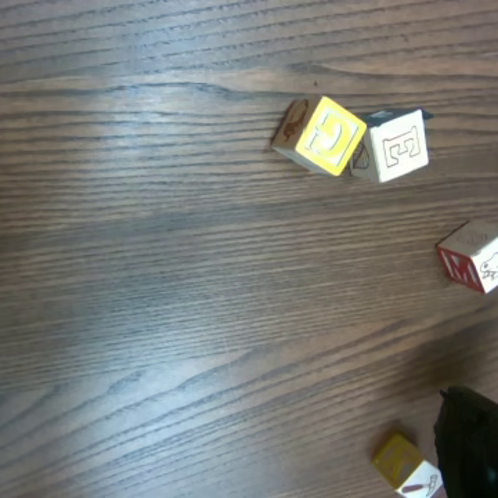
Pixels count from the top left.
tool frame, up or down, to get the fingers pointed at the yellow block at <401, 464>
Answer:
down
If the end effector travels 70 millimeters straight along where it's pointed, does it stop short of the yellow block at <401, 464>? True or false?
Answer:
true
